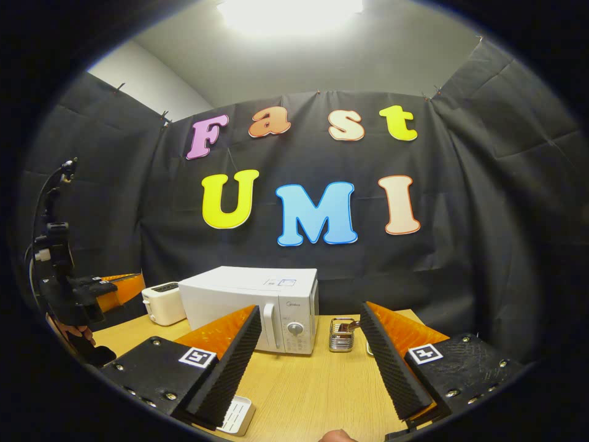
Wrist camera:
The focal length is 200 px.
Pixel <363, 116> is how far from pixel <464, 147>?
Options: 57.4 centimetres | 18.5 centimetres | 32.6 centimetres | 10.5 centimetres
Answer: 57.4 centimetres
Pixel <169, 323> is how far from pixel <467, 276>?
Options: 270.1 centimetres | 131.5 centimetres
Answer: 131.5 centimetres
Pixel <409, 209> is how far from pixel <309, 262>?
Options: 26.9 centimetres | 51.9 centimetres | 100.2 centimetres
Answer: 51.9 centimetres
How much distance separates the camera from pixel <169, 323>?
Options: 116.9 centimetres | 12.8 centimetres | 55.9 centimetres | 26.7 centimetres
Answer: 55.9 centimetres
Pixel <409, 209> is how far from the camera?
Options: 76.5 centimetres | 49.0 centimetres
Answer: 76.5 centimetres
